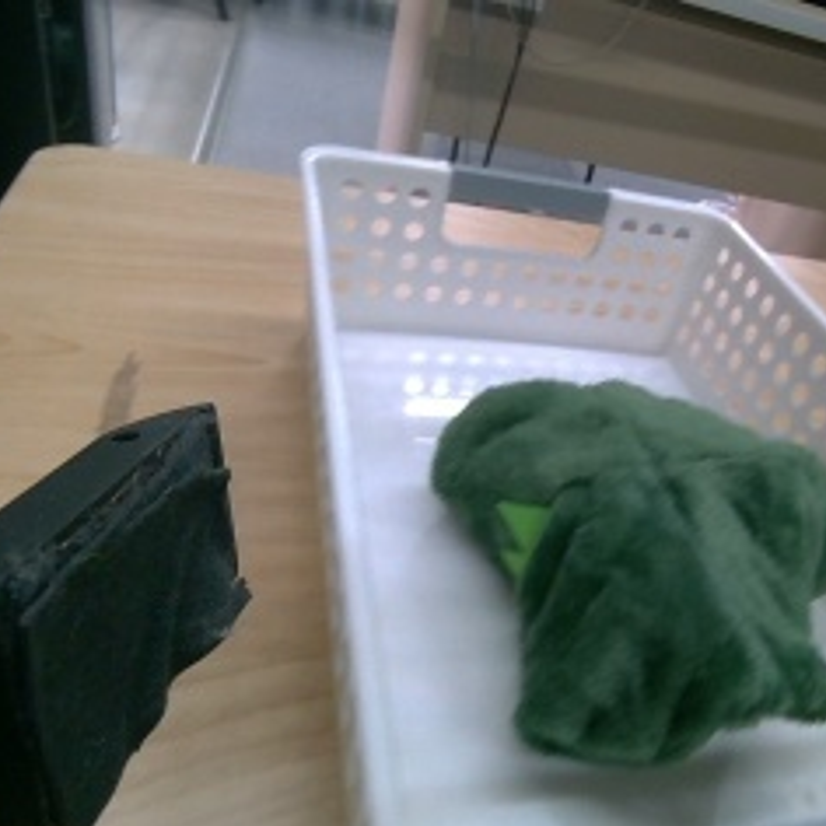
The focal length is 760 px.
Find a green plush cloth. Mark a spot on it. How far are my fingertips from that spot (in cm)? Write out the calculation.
Where the fingertips would meet: at (597, 463), depth ≈ 11.2 cm
Green plush cloth: at (670, 526), depth ≈ 21.4 cm
Forward = object depth - fingertip depth = 21.4 - 11.2 = 10.2 cm
Right of the fingertips ≈ 3.0 cm
Down from the fingertips ≈ 2.4 cm
Distance = √(forward² + right² + down²) = √(10.2² + 3.0² + 2.4²) = 10.9 cm
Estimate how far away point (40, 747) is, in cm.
5.7
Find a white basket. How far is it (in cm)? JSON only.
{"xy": [673, 313], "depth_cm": 40.7}
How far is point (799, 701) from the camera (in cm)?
21.1
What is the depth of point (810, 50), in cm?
155.4
